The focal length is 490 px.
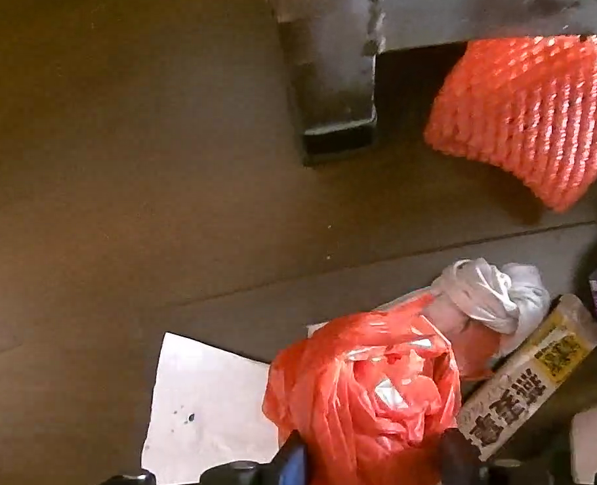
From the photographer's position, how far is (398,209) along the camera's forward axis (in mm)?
203

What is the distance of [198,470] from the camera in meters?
0.186

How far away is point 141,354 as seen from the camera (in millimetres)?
206

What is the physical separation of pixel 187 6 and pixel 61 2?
0.313 feet

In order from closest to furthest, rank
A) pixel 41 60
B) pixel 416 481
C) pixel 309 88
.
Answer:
pixel 416 481
pixel 309 88
pixel 41 60

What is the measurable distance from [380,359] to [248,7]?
0.194 meters

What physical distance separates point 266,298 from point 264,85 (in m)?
0.099

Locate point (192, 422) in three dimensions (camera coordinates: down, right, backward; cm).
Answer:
(7.3, -4.6, -19.2)

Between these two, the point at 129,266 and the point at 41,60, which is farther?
the point at 41,60

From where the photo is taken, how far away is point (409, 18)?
13.6 cm

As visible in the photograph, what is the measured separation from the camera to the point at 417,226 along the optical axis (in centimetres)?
20.0

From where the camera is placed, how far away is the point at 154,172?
0.725ft

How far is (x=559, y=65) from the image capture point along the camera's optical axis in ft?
0.566

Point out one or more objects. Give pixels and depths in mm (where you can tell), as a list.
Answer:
- brown wooden floor (52, 183): 229 mm
- knotted white plastic wad (493, 288): 163 mm
- long yellow-and-brown snack wrapper (532, 373): 176 mm
- flat white paper sheet (203, 400): 193 mm
- orange foam net sleeve (538, 117)
- crumpled orange plastic bag (373, 386): 120 mm

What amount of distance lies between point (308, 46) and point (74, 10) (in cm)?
19.7

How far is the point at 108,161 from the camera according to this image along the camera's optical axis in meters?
0.226

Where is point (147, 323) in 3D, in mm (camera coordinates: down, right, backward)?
(34, -68, -208)

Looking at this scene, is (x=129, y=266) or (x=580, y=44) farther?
(x=129, y=266)
